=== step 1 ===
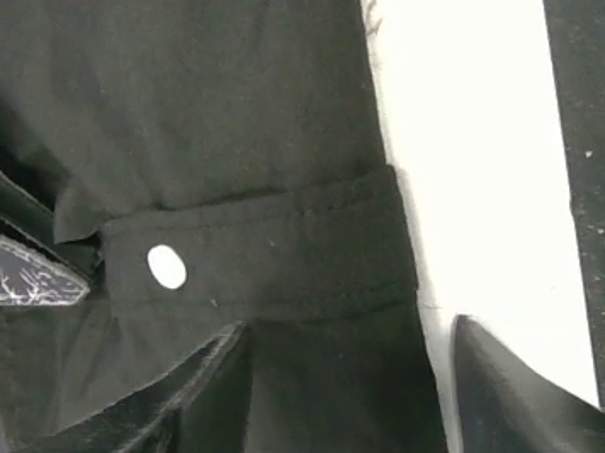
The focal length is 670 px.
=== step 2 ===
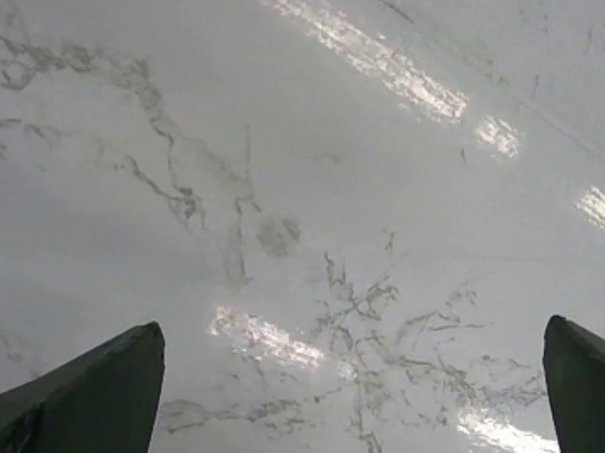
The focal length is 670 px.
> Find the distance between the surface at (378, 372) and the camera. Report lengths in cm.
From where the picture was taken, the surface at (378, 372) is about 23.1 cm away.
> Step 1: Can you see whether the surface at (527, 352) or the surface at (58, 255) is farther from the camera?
Between the surface at (527, 352) and the surface at (58, 255), the greater distance from the camera belongs to the surface at (58, 255).
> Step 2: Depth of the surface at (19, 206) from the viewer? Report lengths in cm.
The distance between the lens and the surface at (19, 206) is 19.1 cm.
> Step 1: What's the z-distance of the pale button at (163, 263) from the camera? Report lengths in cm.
The pale button at (163, 263) sits 20.2 cm from the camera.
